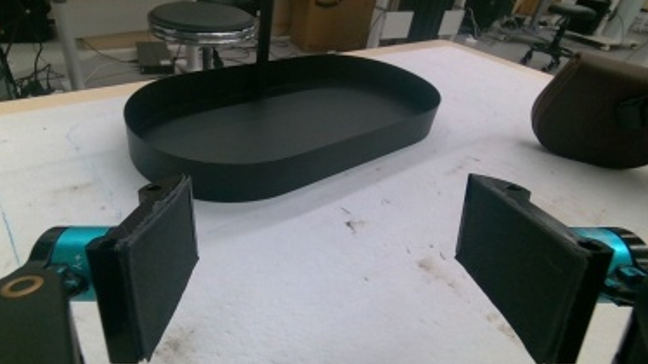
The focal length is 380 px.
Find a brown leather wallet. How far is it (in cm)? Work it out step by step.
Position in the image: (596, 120)
Opposite edges: (590, 161), (613, 62)
Span in pixels = √((613 - 590)² + (161 - 62)²) = 102 px
Real span ≈ 8.9 cm
Depth = focal length × real span / span in pixels = 380 × 8.9 / 102 = 33.2 cm
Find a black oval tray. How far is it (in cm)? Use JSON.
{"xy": [257, 129], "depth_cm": 33.0}
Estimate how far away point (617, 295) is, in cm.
7.1
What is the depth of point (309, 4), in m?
2.467
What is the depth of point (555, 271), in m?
0.070
